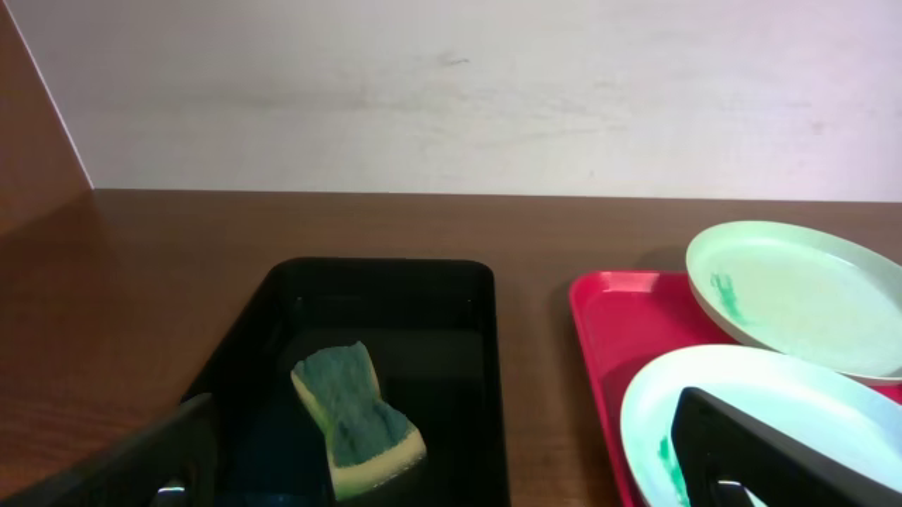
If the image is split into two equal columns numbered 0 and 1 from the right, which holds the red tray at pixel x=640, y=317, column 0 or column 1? column 0
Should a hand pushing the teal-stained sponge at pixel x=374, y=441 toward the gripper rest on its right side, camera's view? no
